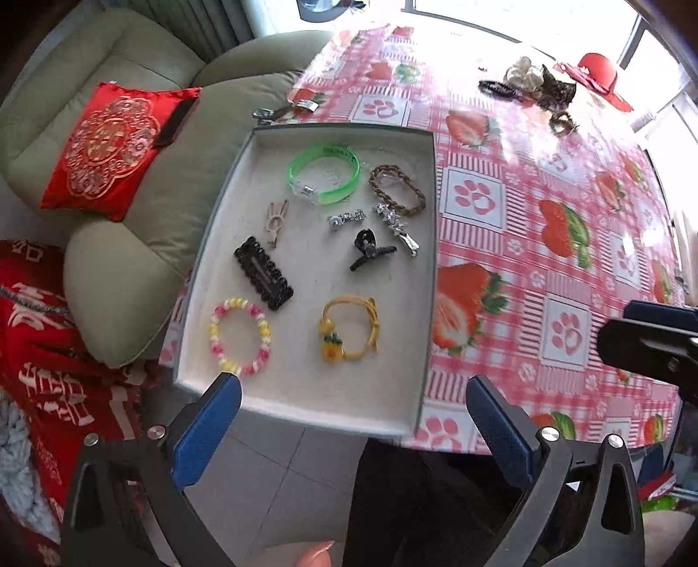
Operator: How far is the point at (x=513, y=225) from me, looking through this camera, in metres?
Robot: 0.251 m
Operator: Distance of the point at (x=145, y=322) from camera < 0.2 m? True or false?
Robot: False
